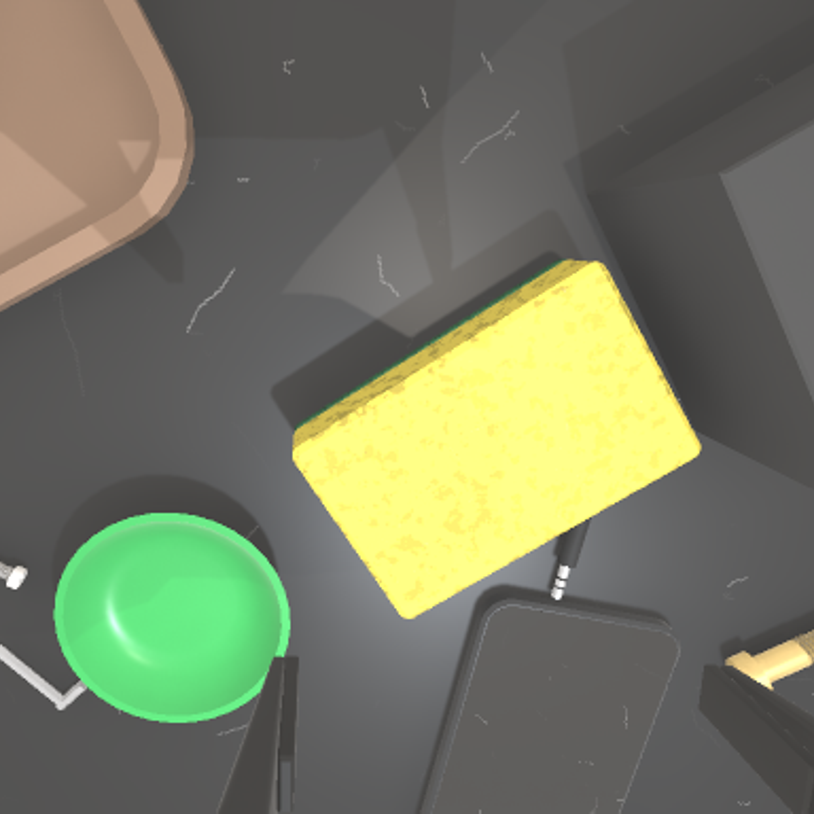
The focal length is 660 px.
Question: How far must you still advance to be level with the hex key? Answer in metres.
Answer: approximately 0.126 m

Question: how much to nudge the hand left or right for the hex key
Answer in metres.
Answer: left by 0.136 m

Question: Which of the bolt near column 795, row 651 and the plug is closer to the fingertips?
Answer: the plug

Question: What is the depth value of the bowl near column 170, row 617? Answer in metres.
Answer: approximately 0.245 m

